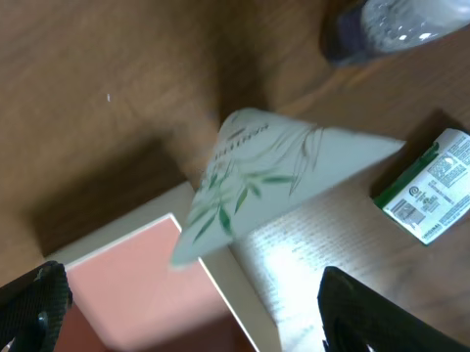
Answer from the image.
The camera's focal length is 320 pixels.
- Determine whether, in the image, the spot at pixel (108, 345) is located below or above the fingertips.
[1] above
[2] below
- 2
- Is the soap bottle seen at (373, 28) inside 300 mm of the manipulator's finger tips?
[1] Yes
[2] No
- 1
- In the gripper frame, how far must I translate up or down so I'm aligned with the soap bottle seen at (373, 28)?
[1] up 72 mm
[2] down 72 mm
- 1
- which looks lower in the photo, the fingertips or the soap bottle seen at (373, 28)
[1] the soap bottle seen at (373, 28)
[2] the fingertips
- 2
